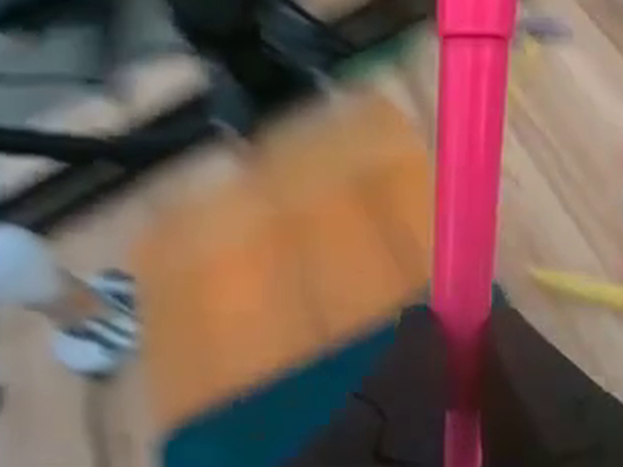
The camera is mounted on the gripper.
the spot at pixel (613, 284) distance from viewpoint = 43.4cm
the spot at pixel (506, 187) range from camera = 51.0cm
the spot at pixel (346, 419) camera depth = 6.8cm
